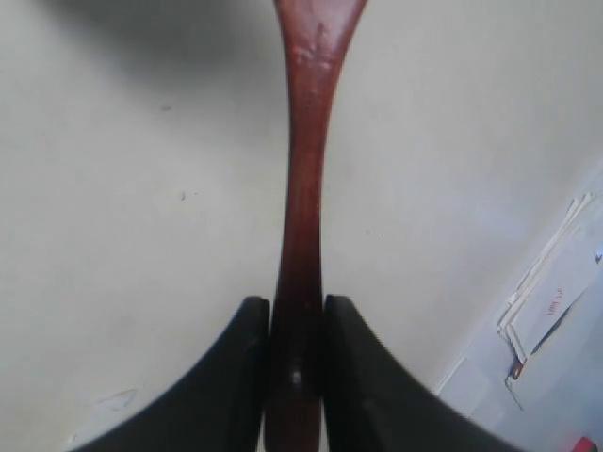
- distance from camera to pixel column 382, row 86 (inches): 10.9
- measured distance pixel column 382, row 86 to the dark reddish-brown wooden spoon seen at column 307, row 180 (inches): 7.6
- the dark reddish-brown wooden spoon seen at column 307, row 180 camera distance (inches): 3.9
